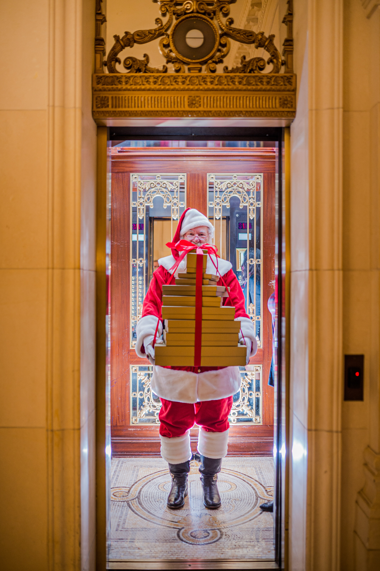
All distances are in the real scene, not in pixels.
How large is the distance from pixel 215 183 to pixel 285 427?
191 centimetres

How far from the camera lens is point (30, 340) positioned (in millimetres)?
1506

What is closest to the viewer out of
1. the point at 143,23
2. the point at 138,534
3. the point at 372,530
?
the point at 372,530

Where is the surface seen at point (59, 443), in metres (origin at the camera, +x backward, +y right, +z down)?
(-1.49, -0.51, 0.62)

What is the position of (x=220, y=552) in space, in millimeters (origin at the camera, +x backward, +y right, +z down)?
(-1887, 152, 1330)

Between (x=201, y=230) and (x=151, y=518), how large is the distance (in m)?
1.68

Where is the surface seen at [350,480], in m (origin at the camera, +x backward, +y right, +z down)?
(-1.52, 0.64, 0.78)

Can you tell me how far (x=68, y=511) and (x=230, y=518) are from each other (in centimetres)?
107

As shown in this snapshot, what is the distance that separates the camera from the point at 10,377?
4.95 ft

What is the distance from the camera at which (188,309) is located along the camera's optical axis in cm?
167

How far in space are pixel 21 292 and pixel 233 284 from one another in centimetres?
119

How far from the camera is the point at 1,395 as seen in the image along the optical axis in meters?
1.51

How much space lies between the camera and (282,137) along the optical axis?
1801 millimetres

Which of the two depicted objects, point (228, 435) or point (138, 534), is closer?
point (138, 534)

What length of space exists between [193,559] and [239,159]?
2589 millimetres

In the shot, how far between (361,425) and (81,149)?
5.17 feet

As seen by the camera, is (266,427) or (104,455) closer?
(104,455)

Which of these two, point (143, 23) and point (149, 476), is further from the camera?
point (149, 476)

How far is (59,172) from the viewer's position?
4.85 feet

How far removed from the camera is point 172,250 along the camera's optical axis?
7.42ft

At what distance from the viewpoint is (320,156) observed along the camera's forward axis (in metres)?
1.49

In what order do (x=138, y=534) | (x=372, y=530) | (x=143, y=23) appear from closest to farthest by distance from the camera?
(x=372, y=530) → (x=143, y=23) → (x=138, y=534)

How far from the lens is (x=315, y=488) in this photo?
1489 millimetres
